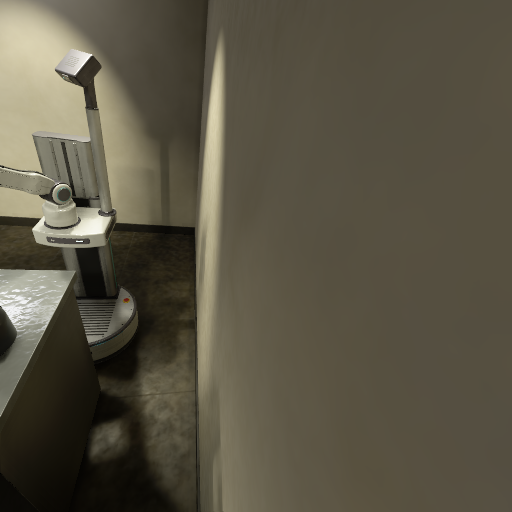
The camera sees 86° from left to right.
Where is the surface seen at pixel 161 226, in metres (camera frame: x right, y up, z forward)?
(-1.058, 0.330, 3.079)

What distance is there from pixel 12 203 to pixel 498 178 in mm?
3567

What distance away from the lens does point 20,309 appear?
1.011 m

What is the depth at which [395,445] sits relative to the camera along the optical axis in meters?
0.142

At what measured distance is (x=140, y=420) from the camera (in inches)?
61.87

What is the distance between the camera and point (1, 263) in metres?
2.340

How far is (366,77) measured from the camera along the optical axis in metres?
0.175

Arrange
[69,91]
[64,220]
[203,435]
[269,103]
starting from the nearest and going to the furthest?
[269,103] → [203,435] → [64,220] → [69,91]

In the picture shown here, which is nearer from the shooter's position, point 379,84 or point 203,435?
point 379,84

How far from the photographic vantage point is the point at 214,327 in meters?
0.948

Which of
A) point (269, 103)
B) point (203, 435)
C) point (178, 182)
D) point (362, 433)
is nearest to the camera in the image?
point (362, 433)

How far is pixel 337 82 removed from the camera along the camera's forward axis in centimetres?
21.0

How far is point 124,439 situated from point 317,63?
1863 millimetres

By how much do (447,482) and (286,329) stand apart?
18.7 cm

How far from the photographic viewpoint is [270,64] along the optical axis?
388 millimetres

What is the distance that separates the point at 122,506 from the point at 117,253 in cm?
200.8

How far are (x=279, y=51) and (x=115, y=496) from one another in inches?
71.74

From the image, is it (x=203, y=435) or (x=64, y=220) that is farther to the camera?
(x=64, y=220)

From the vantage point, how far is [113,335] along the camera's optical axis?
5.587ft

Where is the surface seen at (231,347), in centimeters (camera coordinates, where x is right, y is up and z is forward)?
(-5.5, -20.4, 61.3)

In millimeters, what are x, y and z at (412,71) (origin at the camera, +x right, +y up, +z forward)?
(79, 93, 139)

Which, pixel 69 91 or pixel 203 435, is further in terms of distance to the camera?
pixel 69 91

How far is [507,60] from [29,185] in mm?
1472
